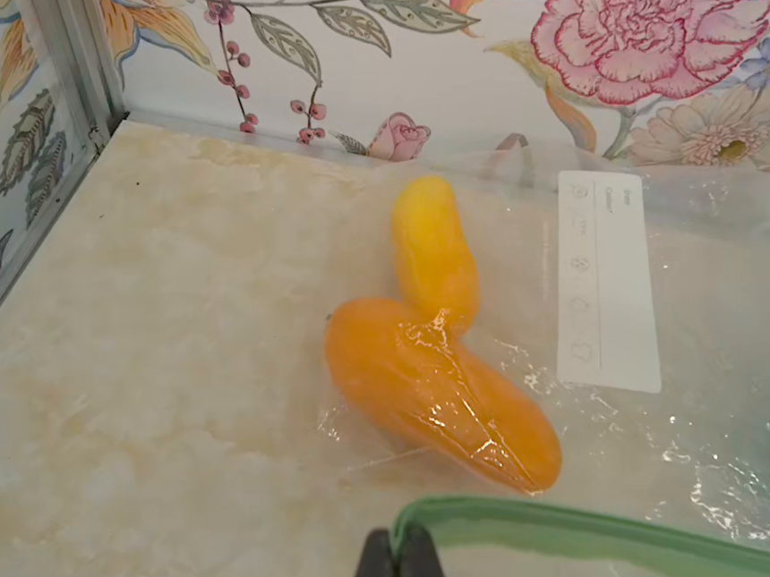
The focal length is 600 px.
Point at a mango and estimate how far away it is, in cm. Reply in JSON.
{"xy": [435, 259], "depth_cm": 39.9}
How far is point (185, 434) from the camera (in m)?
0.369
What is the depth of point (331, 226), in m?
0.482
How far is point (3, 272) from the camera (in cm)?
47.6
